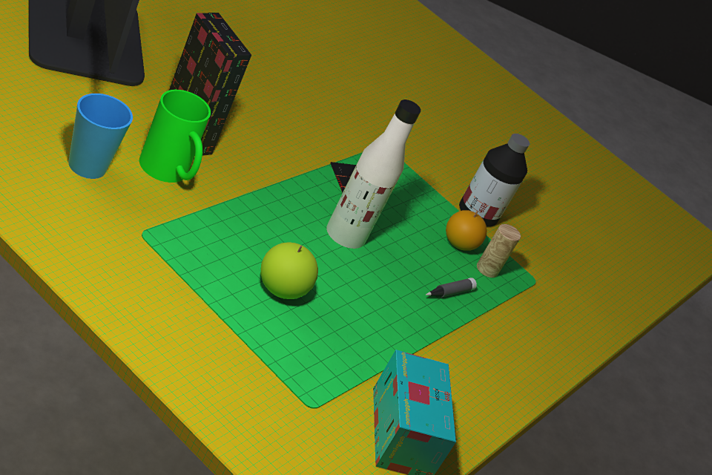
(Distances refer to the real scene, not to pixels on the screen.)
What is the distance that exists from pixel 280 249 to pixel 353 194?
164 millimetres

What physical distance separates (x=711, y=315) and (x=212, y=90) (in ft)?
7.95

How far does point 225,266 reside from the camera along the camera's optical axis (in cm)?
164.2

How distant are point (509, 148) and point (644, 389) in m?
1.67

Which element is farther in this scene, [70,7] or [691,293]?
[691,293]

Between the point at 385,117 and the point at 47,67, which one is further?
the point at 385,117

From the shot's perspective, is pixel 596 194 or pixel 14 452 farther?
pixel 14 452

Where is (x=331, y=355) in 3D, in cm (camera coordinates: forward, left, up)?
(159.3, 3.1, -14.8)

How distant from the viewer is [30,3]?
6.253ft

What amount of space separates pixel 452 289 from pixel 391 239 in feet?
0.41

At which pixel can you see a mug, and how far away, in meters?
[175, 137], 1.679 meters

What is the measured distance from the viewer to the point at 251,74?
2011 mm

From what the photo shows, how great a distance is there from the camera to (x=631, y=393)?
332.4 cm

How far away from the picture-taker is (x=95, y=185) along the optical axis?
166.5 centimetres

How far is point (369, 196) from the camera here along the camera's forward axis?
1.71 meters

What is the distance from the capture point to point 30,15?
1883 millimetres

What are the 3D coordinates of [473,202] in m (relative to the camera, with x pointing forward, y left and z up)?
(1.921, -0.179, 0.053)

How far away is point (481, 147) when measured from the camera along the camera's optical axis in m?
2.11

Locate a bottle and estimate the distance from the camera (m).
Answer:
(497, 180), 1.885 m
